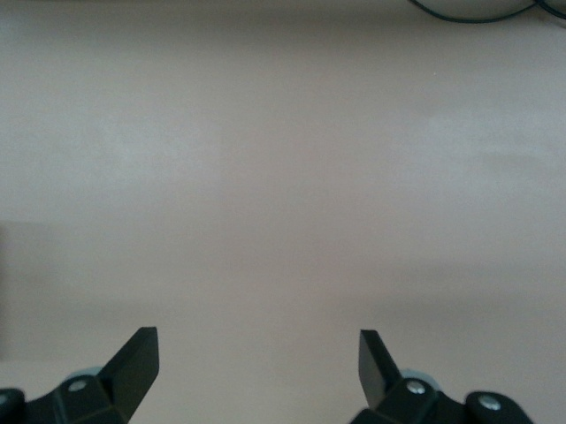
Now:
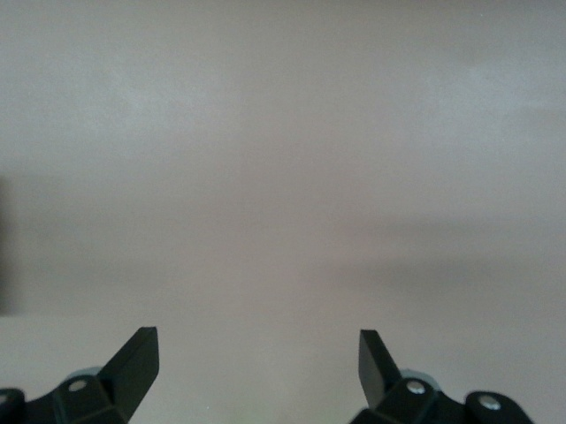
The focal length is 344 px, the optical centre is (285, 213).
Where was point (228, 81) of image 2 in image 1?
[209, 135]
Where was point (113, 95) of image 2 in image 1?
[104, 149]
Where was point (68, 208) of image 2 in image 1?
[58, 254]
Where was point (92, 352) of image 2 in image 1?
hidden
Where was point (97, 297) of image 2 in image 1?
[82, 341]
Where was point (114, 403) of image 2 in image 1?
on the gripper
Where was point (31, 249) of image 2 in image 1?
[20, 294]
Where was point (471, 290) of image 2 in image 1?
[449, 327]
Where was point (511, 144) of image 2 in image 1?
[474, 186]
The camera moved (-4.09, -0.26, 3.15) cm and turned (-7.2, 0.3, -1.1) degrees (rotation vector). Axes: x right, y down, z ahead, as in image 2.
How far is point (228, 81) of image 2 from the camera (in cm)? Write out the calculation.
Same point in image 1: (209, 135)
Lens distortion: small
Corrected for the turn = (209, 135) rotated by (7.2, -0.3, 1.1) degrees = (206, 86)
Shift in x = 206 - 228 = -22 px
Pixels from centre = 206 - 285 = -79 px
Depth = (focal length × move right - pixels from centre × move ahead) / shift = (344 × (-4.09) - (-79) × 3.15) / (-22) = (-1406.96 - (-248.85)) / (-22) = -1158.11 / (-22) = 52.6 cm
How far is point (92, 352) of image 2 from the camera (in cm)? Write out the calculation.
Same point in image 1: hidden, so can't triangulate
Estimated depth ≈ 61.9 cm
